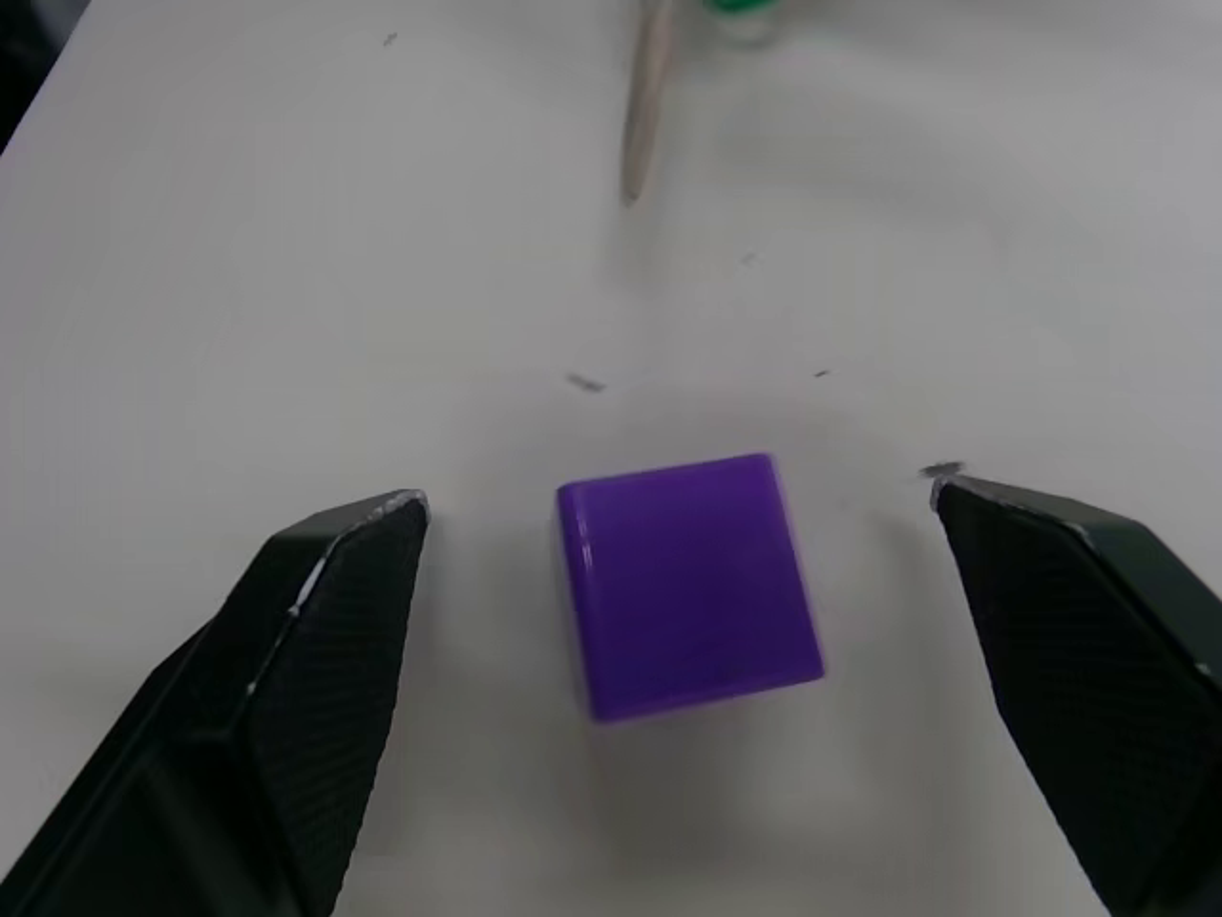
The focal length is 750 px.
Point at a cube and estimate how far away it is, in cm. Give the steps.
Location: (686, 583)
Opposite edges: (663, 469), (710, 702)
Span in pixels = sqrt((710 - 663)^2 + (702 - 469)^2) = 238 px
Real span ≈ 2.9 cm
Depth = focal length * real span / span in pixels = 750 * 2.9 / 238 = 9.1 cm
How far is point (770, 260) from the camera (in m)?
0.137
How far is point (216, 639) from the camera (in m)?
0.063
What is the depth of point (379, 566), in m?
0.084
